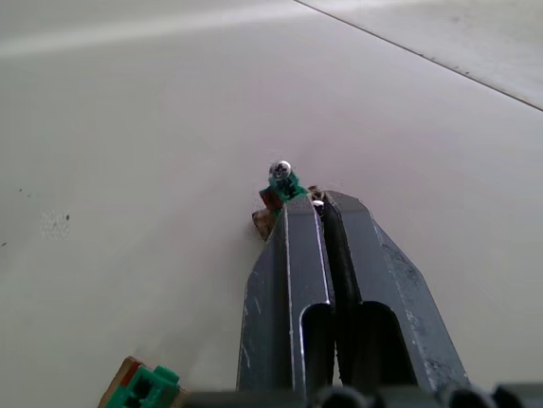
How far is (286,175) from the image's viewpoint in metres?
0.113

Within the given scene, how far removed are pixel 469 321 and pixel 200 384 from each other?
0.070 meters

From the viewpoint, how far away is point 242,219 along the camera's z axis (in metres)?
0.122

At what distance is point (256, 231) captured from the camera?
0.392 feet

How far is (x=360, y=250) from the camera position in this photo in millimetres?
66

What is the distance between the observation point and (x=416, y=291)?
60 mm

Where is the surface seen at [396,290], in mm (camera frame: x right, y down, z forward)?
(20, 14, 60)

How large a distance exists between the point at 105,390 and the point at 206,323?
0.031 metres

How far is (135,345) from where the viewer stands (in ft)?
0.340

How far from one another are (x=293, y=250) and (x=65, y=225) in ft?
0.320

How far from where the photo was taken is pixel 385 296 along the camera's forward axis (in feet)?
0.194

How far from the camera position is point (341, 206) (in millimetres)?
78

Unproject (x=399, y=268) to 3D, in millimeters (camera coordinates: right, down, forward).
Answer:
(22, 11, 63)

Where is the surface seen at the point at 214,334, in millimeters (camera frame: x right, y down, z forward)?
(-15, 35, 101)

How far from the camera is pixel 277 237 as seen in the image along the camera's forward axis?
0.073 meters
